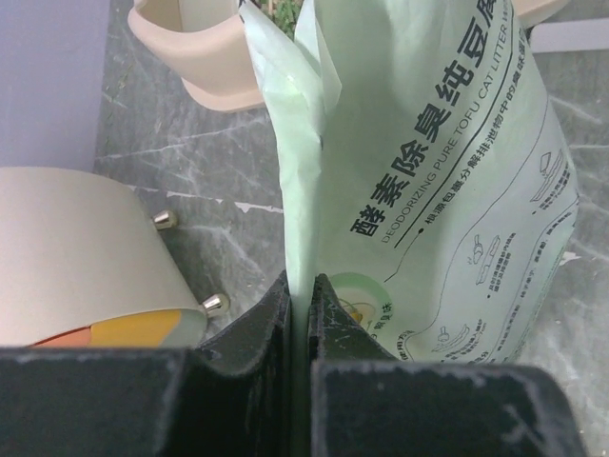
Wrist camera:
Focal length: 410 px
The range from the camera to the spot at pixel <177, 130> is 50.8 cm.
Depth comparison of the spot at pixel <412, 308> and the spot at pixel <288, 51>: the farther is the spot at pixel <412, 308>.
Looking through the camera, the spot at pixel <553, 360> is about 29.2 cm away.
